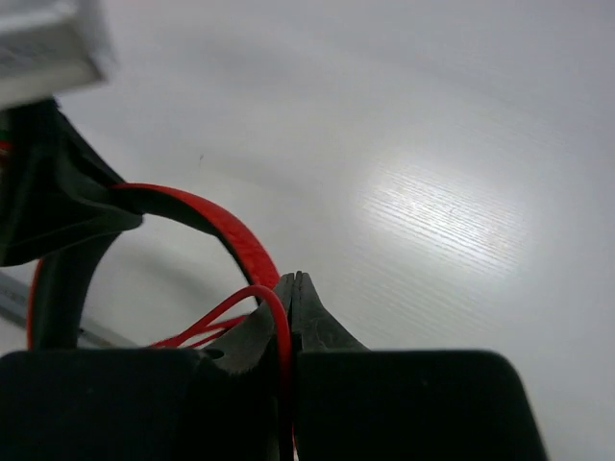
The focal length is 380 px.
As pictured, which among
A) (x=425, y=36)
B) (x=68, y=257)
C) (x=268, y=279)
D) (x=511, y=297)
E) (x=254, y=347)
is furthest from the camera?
(x=425, y=36)

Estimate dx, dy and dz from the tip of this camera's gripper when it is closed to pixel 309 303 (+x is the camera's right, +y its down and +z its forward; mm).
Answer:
(5, 1, -40)

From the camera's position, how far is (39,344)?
225mm

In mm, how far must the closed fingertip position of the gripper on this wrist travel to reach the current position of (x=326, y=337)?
65

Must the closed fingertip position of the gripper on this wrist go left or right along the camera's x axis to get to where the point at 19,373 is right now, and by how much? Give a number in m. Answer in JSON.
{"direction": "left", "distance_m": 0.020}

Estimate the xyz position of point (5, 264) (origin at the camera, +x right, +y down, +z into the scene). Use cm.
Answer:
(-14.5, 1.5, 17.9)

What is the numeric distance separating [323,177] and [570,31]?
0.29 m

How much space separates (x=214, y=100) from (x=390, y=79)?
0.589ft

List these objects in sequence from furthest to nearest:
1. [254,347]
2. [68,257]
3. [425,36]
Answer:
1. [425,36]
2. [68,257]
3. [254,347]

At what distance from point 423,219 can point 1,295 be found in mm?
414

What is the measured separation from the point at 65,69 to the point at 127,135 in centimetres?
30.6

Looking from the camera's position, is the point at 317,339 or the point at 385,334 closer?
the point at 317,339

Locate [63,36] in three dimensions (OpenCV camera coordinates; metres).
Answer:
(-0.065, -0.052, 0.099)

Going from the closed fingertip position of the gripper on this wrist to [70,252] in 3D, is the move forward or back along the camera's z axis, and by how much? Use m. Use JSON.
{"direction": "forward", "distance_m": 0.071}

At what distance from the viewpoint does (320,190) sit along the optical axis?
0.37 metres

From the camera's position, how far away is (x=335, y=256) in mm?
355

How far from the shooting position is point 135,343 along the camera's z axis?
0.35 m

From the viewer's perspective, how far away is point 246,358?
0.07m

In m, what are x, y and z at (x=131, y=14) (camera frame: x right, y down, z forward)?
(-0.193, -0.237, 0.406)

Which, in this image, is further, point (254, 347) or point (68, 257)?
point (68, 257)

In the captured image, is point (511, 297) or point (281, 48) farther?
point (281, 48)

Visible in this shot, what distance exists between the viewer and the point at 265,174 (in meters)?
0.37

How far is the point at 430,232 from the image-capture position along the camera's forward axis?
0.35 metres

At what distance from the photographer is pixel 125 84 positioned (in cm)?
39.4

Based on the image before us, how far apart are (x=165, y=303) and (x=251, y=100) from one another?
0.711 feet

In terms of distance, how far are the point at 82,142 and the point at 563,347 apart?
1.291ft

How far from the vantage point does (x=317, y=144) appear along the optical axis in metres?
0.37
